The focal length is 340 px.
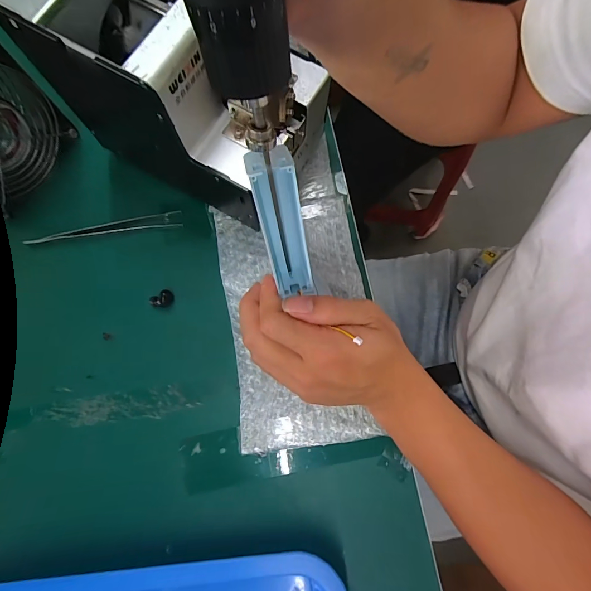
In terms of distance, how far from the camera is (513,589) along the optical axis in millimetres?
236

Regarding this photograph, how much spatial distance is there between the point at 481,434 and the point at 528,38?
0.923ft

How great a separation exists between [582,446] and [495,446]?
5.7 centimetres

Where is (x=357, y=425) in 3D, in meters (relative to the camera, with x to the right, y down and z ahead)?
(0.052, 0.109, 0.288)

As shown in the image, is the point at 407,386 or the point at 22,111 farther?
the point at 22,111

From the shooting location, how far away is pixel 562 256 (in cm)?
27.5

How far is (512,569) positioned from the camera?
0.234 meters

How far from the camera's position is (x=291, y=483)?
278 mm

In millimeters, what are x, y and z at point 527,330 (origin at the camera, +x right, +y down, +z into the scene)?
(200, 30, 296)

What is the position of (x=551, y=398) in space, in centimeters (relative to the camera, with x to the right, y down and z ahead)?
(18.9, 7.6, 25.4)

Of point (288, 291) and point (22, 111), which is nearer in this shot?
point (288, 291)

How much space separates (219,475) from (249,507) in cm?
3.5

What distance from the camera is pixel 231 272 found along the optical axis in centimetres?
31.1

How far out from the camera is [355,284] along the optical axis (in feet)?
1.005

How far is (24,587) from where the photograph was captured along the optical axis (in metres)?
0.236

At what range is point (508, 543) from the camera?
0.234 metres

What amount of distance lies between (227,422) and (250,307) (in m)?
0.113

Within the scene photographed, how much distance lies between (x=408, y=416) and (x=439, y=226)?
3.146 ft

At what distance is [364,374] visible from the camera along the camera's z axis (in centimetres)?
23.3

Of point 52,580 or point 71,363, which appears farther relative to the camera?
point 71,363

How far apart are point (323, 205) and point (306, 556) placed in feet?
0.941
